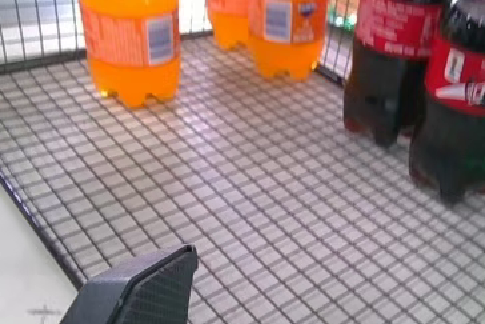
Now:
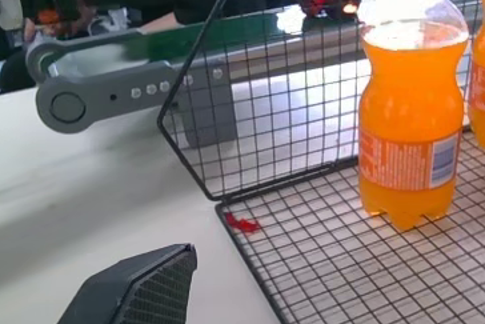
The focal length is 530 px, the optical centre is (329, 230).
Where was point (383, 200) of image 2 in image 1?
[109, 77]
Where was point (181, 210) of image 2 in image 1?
out of view
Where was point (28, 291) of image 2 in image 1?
out of view
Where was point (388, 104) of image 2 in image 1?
out of view
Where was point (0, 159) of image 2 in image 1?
out of view
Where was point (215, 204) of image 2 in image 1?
out of view
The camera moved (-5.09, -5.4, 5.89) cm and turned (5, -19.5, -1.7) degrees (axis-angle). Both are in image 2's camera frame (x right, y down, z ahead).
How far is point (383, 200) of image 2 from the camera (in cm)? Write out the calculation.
In image 1: (109, 77)
Lens distortion: small
Corrected for the turn = (109, 77) rotated by (-5, 19.5, 1.7) degrees = (307, 132)
Shift in x = 307 - 383 = -76 px
Pixels from centre = 307 - 329 = -22 px
Depth = (focal length · move right - pixels from centre · move ahead) / shift = (530 · (-5.09) - (-22) · 5.89) / (-76) = (-2697.7 - (-129.58)) / (-76) = -2568.12 / (-76) = 33.8 cm
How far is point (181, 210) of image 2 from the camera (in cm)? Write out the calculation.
In image 1: out of view, so can't triangulate
Depth ≈ 37.5 cm
